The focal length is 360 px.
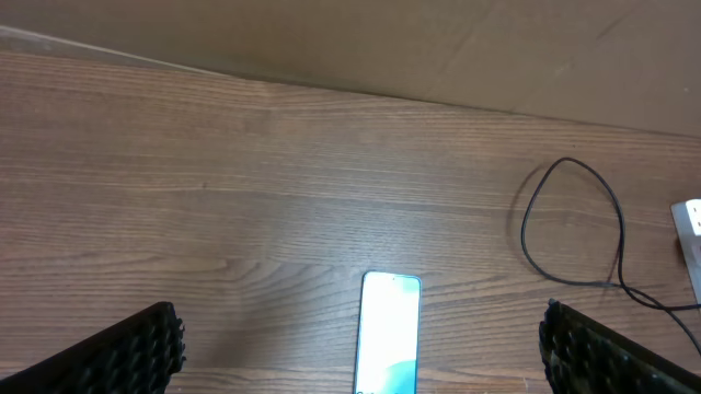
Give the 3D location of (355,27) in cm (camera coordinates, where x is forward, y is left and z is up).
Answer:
(41.8, -0.4, 20.0)

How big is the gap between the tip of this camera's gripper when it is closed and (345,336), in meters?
0.370

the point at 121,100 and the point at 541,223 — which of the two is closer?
the point at 121,100

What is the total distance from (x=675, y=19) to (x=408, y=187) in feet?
1.119

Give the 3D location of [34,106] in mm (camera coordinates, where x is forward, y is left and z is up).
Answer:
(447, 402, 116)

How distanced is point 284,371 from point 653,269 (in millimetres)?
561

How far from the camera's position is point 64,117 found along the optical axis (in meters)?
0.449

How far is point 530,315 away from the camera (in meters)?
0.486

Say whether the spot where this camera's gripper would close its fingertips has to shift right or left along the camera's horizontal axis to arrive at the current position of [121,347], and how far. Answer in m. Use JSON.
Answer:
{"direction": "left", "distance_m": 0.048}

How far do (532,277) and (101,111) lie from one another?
62.6 cm

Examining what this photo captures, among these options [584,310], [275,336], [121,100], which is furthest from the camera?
[584,310]

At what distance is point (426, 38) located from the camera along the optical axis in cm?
42.4

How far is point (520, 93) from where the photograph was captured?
0.517m

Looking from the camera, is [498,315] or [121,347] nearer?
[121,347]

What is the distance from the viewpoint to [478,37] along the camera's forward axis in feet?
1.362

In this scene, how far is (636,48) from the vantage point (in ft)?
1.370

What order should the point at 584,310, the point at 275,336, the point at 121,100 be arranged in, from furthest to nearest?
the point at 584,310 > the point at 121,100 > the point at 275,336

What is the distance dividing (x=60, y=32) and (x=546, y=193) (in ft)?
2.387

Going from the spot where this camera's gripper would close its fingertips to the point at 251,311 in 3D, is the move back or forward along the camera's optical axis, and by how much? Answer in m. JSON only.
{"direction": "forward", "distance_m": 0.332}

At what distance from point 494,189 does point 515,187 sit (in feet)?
0.116

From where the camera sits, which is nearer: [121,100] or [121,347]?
[121,347]

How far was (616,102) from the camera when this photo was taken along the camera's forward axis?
525 millimetres

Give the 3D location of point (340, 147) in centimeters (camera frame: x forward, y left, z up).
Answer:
(50.2, 1.7, 7.1)

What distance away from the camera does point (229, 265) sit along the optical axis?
1.433 feet

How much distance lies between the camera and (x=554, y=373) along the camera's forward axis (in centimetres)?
8.2

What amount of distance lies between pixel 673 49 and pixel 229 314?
2.006ft

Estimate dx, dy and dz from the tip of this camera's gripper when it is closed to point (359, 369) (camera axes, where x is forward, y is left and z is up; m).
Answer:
(0.331, -0.011, -0.172)
